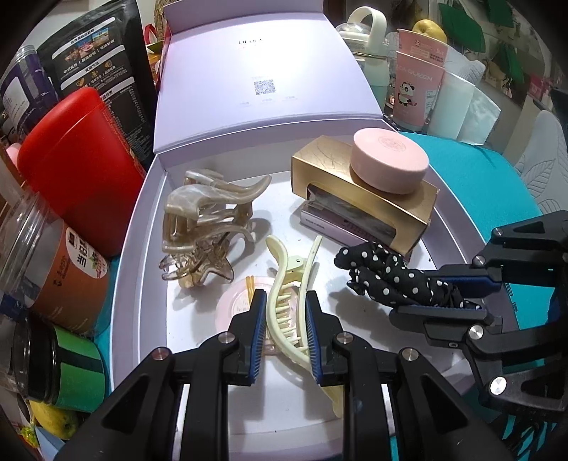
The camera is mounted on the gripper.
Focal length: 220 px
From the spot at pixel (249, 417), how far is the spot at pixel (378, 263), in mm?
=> 118 millimetres
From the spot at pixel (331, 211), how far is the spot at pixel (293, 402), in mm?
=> 131 millimetres
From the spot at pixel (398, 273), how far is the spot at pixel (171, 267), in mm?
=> 135 millimetres
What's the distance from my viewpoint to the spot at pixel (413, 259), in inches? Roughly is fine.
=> 6 inches
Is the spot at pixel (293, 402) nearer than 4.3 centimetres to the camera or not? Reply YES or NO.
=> NO
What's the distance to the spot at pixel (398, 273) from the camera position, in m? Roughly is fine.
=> 0.09 metres
